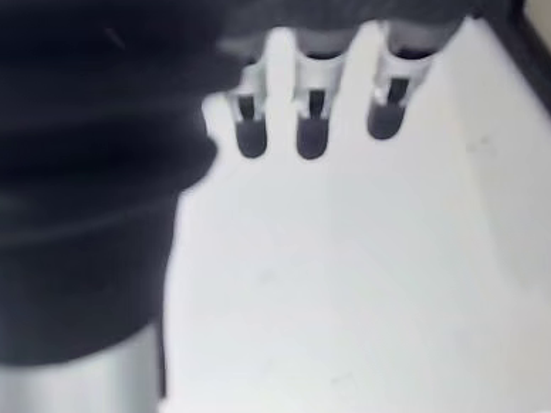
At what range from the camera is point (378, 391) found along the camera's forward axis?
1.759 ft

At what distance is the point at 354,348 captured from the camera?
541 mm

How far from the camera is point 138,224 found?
0.199 ft

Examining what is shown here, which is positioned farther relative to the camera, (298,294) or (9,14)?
(298,294)

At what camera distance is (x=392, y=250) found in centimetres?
55.3

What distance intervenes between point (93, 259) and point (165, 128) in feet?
0.07

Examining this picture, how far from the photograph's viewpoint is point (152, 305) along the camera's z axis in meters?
0.07

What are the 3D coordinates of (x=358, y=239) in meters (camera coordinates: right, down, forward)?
(0.105, 0.042, 0.555)

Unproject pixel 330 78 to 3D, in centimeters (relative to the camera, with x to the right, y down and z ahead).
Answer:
(2.1, -4.9, 16.6)

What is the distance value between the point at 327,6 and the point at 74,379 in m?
0.07

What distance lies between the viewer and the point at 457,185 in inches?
22.17

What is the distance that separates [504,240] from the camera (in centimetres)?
55.3

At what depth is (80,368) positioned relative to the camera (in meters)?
0.06

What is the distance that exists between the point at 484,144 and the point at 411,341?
0.884 feet

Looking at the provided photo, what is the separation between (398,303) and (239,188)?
0.25 meters

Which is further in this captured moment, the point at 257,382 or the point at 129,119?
the point at 257,382

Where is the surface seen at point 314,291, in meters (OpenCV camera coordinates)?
(0.049, 0.108, 0.548)

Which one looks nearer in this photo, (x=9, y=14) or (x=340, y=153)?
(x=9, y=14)

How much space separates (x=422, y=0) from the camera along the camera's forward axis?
3.09 inches

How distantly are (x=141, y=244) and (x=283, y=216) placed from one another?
49.6 cm

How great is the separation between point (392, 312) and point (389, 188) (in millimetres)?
158
